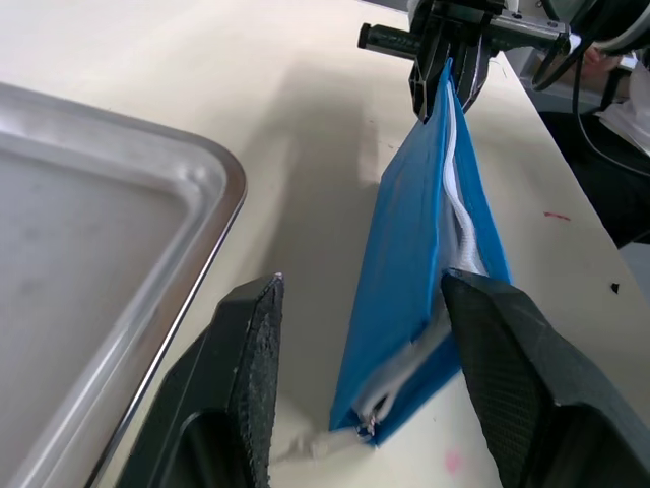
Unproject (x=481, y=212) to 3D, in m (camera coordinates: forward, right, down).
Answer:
(0.114, 0.044, -0.009)

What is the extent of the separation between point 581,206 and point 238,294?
0.988 ft

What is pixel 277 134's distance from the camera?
29.4 cm

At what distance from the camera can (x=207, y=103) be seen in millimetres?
312

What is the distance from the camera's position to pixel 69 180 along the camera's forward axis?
22.5 cm

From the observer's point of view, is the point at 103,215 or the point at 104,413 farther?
the point at 103,215

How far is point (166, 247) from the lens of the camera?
0.195m

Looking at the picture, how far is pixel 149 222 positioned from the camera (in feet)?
0.688

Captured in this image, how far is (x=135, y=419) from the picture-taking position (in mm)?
137

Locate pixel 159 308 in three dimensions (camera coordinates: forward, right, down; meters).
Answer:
(0.167, -0.070, 0.028)

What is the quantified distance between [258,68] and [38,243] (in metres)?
0.260

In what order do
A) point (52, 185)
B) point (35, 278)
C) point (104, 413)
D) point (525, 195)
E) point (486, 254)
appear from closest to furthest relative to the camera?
point (486, 254)
point (104, 413)
point (35, 278)
point (52, 185)
point (525, 195)

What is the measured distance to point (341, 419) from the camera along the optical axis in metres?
0.136

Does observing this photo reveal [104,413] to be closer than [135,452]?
No

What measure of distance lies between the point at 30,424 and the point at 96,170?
15.1cm

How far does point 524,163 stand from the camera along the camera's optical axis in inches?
13.11

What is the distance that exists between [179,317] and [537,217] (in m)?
0.243

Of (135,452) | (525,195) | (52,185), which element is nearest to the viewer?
(135,452)

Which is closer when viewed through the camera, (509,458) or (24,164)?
(509,458)

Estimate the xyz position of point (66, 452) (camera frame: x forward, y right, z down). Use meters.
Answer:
(0.127, -0.084, 0.068)

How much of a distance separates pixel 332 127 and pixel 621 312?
0.742 feet

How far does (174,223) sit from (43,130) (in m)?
0.111

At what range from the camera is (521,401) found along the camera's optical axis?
62mm
